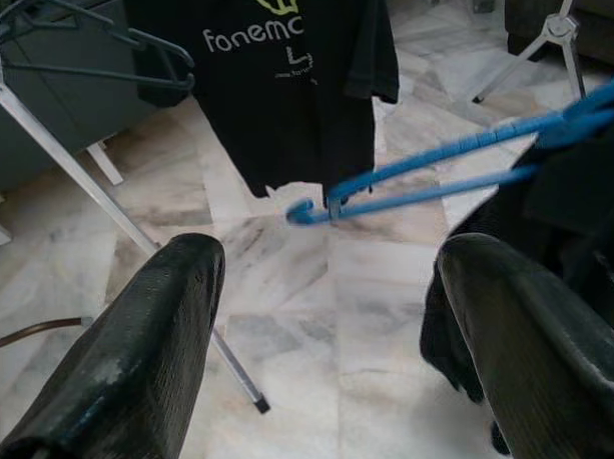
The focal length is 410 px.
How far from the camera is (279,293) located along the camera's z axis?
1.016m

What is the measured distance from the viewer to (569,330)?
0.062m

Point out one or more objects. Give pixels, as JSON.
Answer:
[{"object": "blue hanger", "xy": [437, 153]}]

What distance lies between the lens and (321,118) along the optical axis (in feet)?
2.207

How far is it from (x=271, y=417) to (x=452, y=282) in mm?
836

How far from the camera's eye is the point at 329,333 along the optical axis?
36.57 inches

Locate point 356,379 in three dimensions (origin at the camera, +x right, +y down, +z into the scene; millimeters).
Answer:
(104, 319, 855)

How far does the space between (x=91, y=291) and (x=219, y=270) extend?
46.15 inches

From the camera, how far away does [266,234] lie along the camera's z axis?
114.1 cm

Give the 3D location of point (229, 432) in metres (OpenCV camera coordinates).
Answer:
(-0.158, 0.419, 0.829)

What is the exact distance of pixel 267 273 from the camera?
3.471 ft

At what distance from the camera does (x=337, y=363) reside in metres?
0.883

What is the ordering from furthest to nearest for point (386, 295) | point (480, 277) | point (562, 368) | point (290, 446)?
point (386, 295) → point (290, 446) → point (480, 277) → point (562, 368)

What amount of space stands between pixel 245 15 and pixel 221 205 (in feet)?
2.388

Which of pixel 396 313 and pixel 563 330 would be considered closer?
pixel 563 330

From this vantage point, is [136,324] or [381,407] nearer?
[136,324]

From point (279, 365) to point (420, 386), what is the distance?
30.3 cm

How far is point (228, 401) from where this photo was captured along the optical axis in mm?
868
